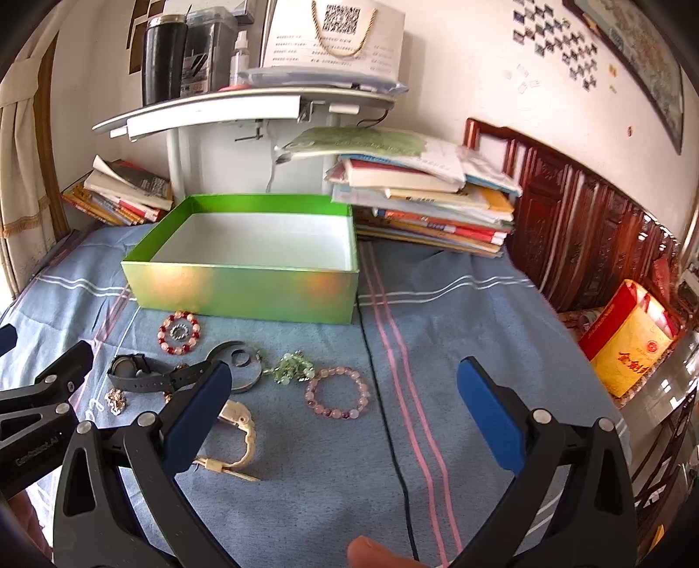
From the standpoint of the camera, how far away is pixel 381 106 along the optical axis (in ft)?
0.94

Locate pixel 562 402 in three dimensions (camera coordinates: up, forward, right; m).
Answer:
(-0.139, 0.213, 0.254)

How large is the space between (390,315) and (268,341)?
143 millimetres

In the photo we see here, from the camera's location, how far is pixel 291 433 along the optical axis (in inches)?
7.55

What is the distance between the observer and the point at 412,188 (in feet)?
1.21

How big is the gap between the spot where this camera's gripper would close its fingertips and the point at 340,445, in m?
0.11

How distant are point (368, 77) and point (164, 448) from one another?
1.367ft

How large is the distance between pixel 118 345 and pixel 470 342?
0.41 m

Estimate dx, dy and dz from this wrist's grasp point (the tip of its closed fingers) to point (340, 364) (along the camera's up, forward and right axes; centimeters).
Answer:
(-4.1, 12.4, -0.6)

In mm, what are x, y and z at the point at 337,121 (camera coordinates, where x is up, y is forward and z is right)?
(314, 453, -17)

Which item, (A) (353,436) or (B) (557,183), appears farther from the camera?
(B) (557,183)

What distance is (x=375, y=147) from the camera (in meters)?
0.33

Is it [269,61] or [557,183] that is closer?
[269,61]

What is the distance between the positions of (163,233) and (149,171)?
36.4 centimetres

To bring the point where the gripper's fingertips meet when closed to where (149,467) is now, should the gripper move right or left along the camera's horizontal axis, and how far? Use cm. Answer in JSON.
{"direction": "left", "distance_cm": 4.9}

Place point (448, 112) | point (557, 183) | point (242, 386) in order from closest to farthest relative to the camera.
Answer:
point (242, 386)
point (448, 112)
point (557, 183)

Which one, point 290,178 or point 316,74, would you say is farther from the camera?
point 290,178

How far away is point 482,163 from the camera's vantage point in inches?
15.20

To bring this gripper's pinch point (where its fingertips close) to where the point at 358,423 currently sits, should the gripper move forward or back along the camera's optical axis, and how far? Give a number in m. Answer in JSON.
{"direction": "forward", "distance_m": 0.075}

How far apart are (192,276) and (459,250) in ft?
1.33

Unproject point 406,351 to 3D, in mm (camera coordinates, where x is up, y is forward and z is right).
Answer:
(-70, 266, 62)

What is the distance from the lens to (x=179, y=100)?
232 mm

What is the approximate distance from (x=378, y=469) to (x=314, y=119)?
1.937 feet

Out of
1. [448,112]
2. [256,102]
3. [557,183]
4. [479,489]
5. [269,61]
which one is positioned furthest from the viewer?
[557,183]

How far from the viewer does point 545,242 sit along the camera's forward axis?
705 mm

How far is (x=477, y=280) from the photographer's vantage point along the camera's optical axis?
377 mm

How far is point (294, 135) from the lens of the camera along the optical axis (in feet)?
1.71
